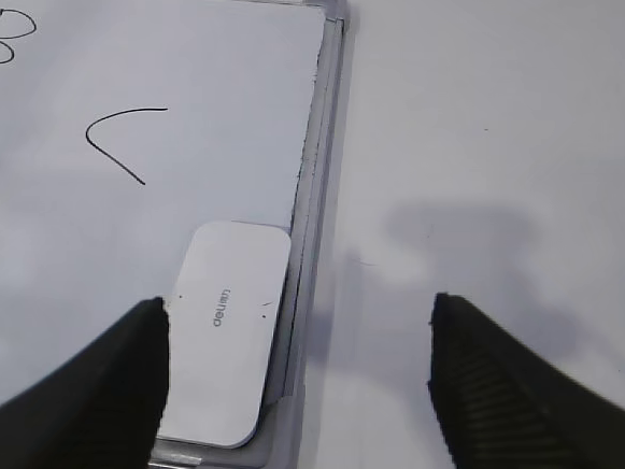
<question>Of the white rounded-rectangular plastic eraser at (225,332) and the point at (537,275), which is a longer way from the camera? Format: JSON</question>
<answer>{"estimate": "point at (537,275)"}</answer>
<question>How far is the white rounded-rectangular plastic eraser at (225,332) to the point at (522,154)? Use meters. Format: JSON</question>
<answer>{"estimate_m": 0.292}</answer>
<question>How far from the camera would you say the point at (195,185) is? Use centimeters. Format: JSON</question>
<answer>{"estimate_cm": 40.4}</answer>
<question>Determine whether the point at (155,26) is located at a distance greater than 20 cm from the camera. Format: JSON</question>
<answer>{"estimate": true}</answer>
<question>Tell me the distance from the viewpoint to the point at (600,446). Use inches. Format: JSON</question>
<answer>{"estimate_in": 2.6}</answer>
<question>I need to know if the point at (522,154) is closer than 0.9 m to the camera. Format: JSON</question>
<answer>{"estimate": true}</answer>
